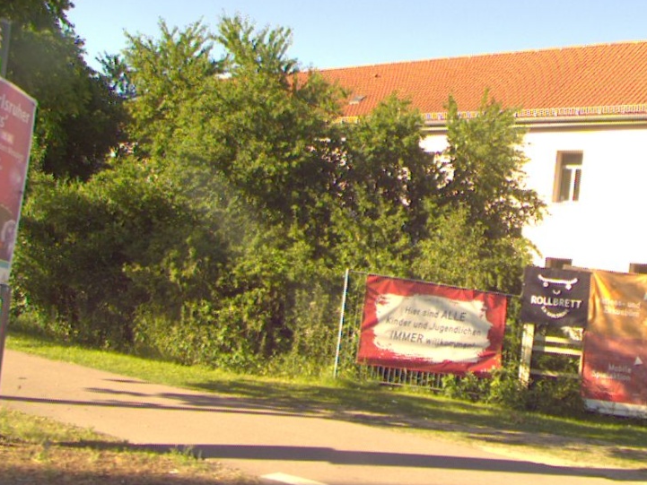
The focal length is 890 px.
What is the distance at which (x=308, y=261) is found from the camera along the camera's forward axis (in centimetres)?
1640

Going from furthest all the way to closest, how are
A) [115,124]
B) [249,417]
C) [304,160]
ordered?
[115,124] > [304,160] > [249,417]

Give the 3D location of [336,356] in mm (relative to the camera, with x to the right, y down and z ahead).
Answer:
(236, 1939, 15553)

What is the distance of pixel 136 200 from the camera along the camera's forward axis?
1928 centimetres

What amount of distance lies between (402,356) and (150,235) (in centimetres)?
698

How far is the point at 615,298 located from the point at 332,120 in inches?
292

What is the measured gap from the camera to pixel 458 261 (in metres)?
16.1

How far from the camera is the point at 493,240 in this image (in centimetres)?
1999

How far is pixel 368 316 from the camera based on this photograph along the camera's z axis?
49.7ft

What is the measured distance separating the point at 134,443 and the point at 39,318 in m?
11.1

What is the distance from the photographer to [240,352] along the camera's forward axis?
15.4 metres

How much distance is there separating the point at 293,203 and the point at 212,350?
3885 mm

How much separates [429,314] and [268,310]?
291 cm

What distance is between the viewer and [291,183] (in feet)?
62.3

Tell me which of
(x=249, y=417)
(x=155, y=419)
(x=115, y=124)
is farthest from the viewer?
(x=115, y=124)

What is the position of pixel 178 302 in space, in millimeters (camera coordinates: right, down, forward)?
(-2589, 1060, 16306)

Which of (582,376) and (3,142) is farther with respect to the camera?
(582,376)

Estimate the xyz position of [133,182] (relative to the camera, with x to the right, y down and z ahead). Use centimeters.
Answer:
(-412, -124, 2019)

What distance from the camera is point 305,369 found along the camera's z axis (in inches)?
600

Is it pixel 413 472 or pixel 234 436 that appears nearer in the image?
pixel 413 472

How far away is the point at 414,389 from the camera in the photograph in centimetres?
1512

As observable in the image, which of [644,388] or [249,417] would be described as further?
[644,388]

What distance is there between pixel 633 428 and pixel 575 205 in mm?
14845
